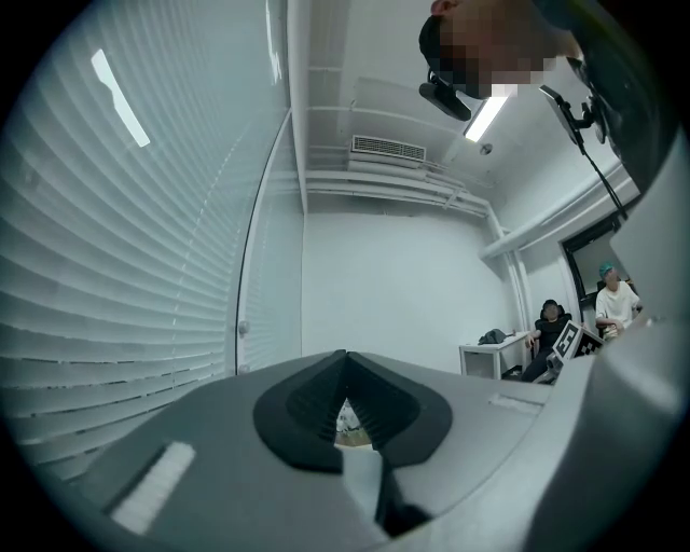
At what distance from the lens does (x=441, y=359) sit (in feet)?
5.736

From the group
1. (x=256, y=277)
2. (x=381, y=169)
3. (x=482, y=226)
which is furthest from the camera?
(x=482, y=226)

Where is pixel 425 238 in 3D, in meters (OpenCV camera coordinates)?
(1.230, -0.545, 2.279)

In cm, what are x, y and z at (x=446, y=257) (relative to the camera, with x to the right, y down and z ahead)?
(157.5, -27.1, 224.2)

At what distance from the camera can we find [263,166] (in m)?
0.504

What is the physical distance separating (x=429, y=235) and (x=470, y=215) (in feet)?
4.833

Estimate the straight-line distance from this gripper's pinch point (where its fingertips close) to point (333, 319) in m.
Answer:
1.639

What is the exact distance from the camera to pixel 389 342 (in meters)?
1.718

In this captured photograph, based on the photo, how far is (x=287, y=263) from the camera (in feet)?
3.233

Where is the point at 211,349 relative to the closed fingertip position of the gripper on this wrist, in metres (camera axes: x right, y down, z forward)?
(-0.270, 0.096, 0.146)

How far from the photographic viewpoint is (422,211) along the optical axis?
2469mm

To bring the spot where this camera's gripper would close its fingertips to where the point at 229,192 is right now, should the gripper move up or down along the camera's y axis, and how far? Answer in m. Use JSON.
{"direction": "up", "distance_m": 0.253}

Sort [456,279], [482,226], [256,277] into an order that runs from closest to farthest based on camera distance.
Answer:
[256,277]
[456,279]
[482,226]

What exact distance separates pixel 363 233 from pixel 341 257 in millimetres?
487

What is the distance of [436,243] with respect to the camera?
2.291 m

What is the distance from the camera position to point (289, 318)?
1007mm

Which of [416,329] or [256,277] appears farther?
[416,329]

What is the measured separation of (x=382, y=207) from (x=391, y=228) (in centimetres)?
38.7

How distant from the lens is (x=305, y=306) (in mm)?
1675

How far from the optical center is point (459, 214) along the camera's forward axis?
104.80 inches

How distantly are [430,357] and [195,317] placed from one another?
2.220 m

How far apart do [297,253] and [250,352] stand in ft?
3.440

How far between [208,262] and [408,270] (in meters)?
2.099

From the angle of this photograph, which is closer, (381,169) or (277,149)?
(277,149)

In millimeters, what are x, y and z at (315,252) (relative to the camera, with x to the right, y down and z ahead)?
(-336, -263, 1912)

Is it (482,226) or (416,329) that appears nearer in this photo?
(416,329)

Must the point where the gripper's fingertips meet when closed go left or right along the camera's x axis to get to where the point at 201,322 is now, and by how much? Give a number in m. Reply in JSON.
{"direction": "left", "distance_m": 0.269}
